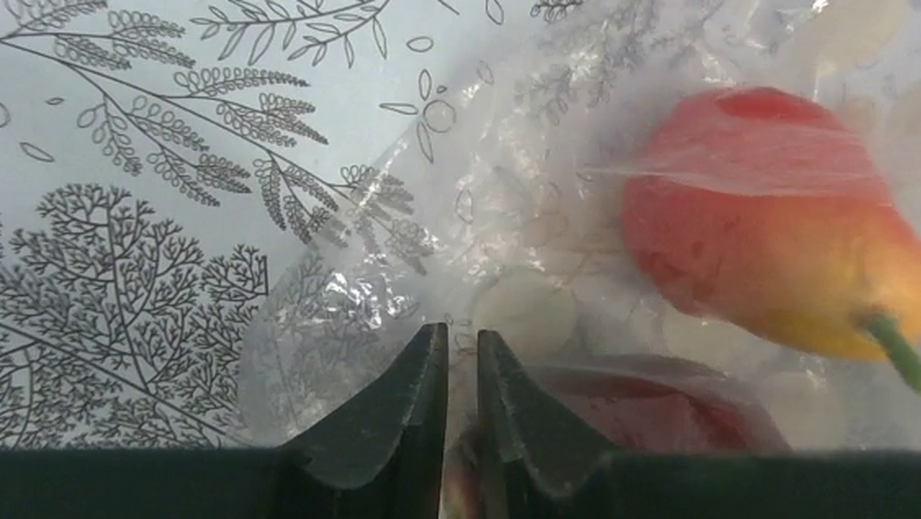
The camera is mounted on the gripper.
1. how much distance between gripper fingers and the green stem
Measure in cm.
8.7 cm.
